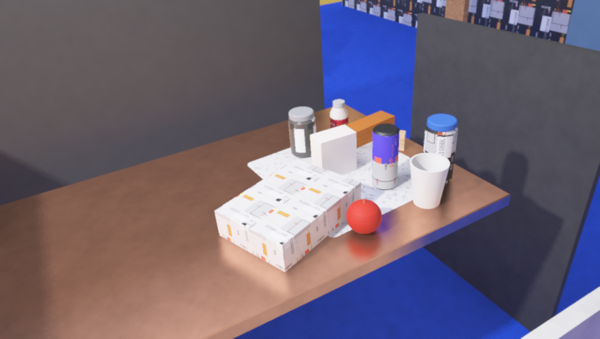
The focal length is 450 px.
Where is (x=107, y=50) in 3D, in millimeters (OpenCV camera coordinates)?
(-470, -292, 1100)

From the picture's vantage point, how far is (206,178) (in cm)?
104.1

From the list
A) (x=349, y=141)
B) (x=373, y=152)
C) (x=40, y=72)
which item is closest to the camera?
(x=373, y=152)

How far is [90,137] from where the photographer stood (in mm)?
1168

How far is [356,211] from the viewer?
800 millimetres

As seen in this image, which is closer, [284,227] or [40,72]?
[284,227]

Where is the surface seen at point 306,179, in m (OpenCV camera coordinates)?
(0.013, 0.020, 0.892)

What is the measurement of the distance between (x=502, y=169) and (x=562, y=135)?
0.713ft

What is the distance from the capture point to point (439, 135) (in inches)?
34.80

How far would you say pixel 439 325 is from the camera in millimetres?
1405

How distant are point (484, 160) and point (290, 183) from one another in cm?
70.5

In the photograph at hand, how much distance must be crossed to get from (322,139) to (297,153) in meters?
0.137

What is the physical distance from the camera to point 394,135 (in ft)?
2.884

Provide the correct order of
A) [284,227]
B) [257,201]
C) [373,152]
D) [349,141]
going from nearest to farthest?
[284,227] → [257,201] → [373,152] → [349,141]

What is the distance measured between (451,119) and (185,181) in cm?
59.6

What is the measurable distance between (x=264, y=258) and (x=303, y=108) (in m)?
0.420

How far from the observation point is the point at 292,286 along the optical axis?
729mm

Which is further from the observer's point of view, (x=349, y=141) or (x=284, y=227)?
(x=349, y=141)

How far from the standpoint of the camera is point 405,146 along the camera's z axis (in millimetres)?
1103

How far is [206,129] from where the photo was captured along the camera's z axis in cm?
131.9

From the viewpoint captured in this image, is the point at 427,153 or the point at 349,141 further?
the point at 349,141

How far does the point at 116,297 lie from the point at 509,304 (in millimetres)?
1187

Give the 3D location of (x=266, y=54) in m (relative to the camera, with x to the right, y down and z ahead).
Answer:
(-0.098, -0.336, 1.312)
